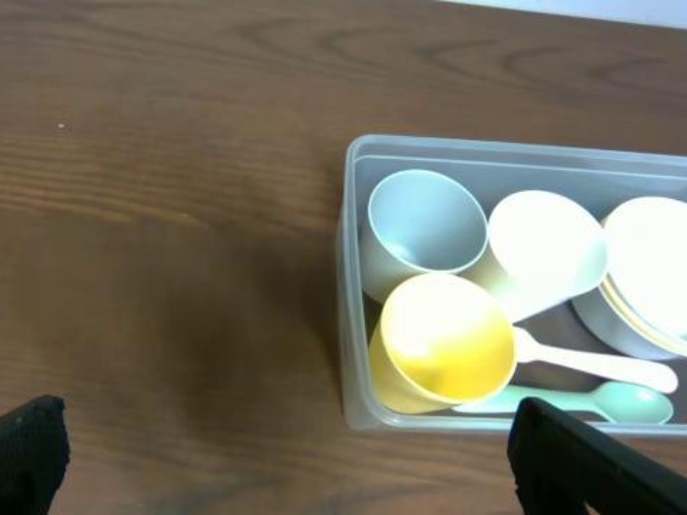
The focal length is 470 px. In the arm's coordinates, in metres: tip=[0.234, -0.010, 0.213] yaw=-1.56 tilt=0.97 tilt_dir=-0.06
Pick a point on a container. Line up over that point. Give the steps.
Container: at (354, 286)
Spot straight below the gripper: (243, 488)
Offset right in the image ≈ 0.052 m
Offset up in the image ≈ 0.094 m
Image right, in the arm's axes = (cos(yaw), sin(yaw)) = (cos(-1.56), sin(-1.56)) = (0.011, -1.000)
Image up, in the arm's axes = (-sin(yaw), cos(yaw)) = (1.000, 0.011)
Move = offset right × image right + offset up × image up = 0.052 × (0.011, -1.000) + 0.094 × (1.000, 0.011) = (0.095, -0.051) m
Goal = tip + move = (0.234, -0.010) + (0.095, -0.051) = (0.329, -0.061) m
Distance to move = √(0.095² + (-0.051)²) = 0.108 m
Lined up before moving (within 0.02 m)? 0.108 ≥ 0.02, so no
